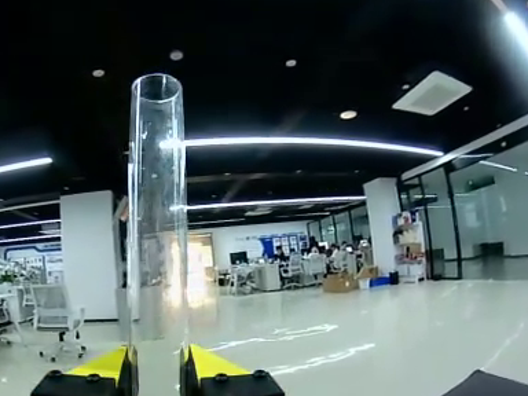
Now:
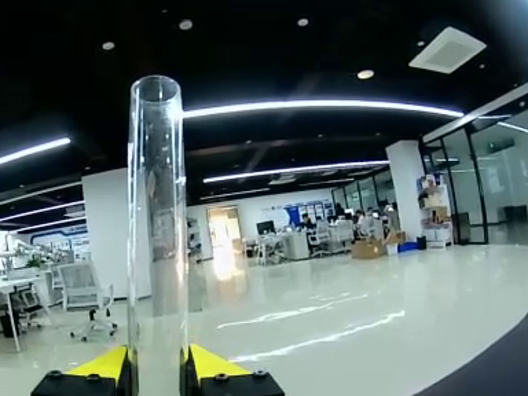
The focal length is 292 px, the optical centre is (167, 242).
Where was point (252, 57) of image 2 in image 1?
[238, 91]
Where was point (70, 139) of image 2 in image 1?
[52, 158]
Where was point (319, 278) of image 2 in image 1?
[289, 309]
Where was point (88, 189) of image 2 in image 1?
[65, 208]
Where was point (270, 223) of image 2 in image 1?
[243, 253]
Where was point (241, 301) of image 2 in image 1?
[210, 329]
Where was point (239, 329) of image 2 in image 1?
hidden
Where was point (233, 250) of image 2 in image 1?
[205, 278]
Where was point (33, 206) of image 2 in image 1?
[10, 220]
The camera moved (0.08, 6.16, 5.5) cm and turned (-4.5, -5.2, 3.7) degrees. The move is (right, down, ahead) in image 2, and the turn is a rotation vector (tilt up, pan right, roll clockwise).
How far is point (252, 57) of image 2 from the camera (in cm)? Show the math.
In image 1: (238, 91)
Lens distortion: too large to triangulate
Depth by eye ≈ 271.5 cm
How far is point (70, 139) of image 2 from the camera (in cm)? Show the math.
In image 1: (52, 158)
Lens distortion: too large to triangulate
Depth by eye ≈ 377.0 cm
